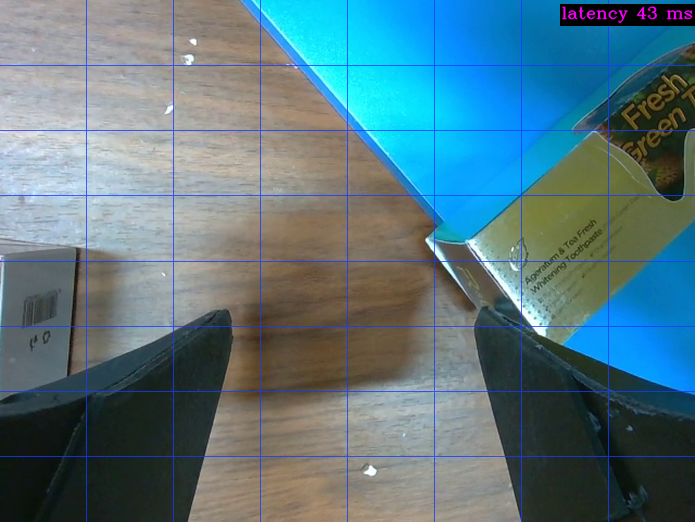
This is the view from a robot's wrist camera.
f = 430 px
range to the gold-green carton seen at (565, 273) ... 0.132 m.
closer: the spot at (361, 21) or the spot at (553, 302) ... The spot at (553, 302).
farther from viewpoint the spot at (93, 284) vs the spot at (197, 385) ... The spot at (93, 284).
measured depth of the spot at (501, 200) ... 0.138 m.
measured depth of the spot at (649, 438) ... 0.061 m.
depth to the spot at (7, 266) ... 0.115 m.
